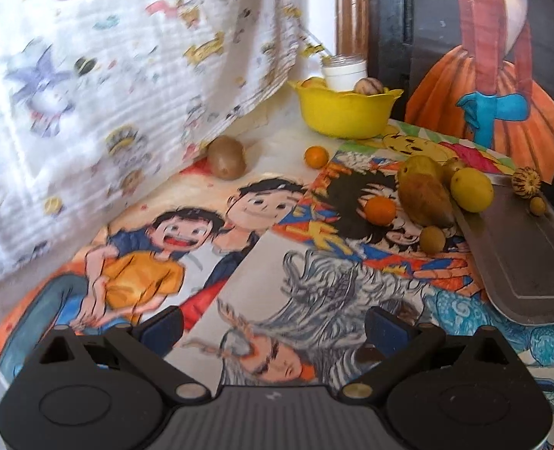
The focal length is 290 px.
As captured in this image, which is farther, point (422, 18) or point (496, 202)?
point (422, 18)

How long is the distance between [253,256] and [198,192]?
0.485 ft

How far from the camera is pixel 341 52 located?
562 mm

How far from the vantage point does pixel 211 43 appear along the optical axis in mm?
260

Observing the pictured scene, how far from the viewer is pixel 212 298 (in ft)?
0.667

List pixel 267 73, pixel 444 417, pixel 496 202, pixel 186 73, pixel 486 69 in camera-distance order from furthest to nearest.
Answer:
pixel 486 69 > pixel 267 73 > pixel 496 202 > pixel 186 73 > pixel 444 417

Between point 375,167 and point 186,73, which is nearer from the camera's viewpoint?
point 186,73

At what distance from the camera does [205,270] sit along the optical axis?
0.228 meters

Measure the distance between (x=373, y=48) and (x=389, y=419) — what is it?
90.9 cm

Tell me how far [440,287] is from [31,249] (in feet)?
1.087

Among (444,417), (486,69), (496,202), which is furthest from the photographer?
(486,69)

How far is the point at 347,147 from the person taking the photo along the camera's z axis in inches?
18.63

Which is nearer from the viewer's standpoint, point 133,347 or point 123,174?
point 133,347

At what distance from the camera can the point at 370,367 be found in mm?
150

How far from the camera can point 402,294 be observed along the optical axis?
0.201 metres

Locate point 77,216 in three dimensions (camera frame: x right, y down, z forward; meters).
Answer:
(-0.160, -0.009, 0.188)

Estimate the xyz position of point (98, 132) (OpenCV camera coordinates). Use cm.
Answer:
(-13.9, -7.4, 18.2)

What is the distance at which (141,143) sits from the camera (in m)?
0.230

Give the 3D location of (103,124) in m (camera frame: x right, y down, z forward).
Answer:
(-0.136, -0.081, 0.184)

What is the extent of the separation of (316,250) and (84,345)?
196mm

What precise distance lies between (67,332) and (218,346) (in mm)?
107

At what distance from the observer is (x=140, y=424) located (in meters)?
0.043

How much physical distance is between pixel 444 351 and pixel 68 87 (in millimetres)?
257
